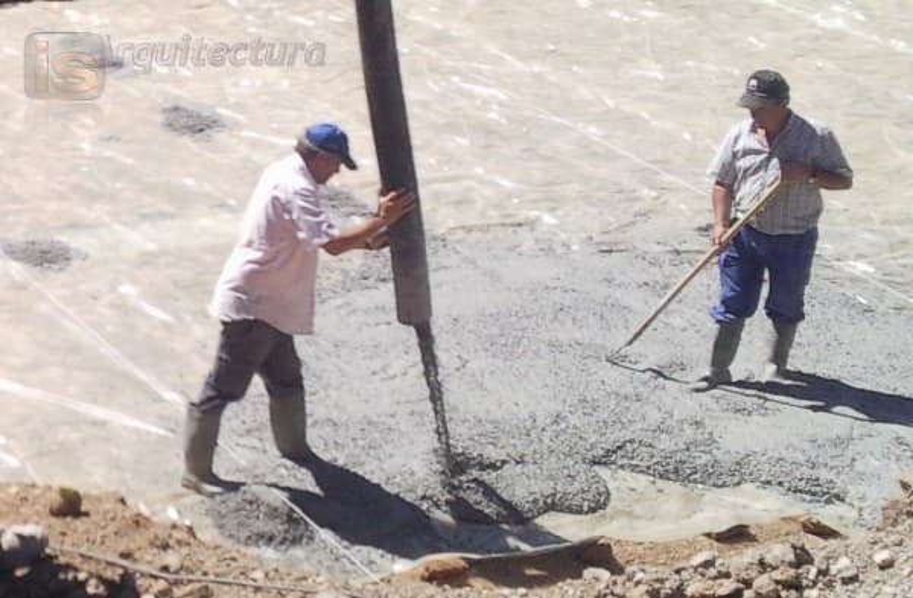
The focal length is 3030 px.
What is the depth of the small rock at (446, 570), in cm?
1235.2
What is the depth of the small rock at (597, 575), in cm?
1245.3
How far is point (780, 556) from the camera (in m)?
12.555
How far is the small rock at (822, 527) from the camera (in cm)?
1375.0
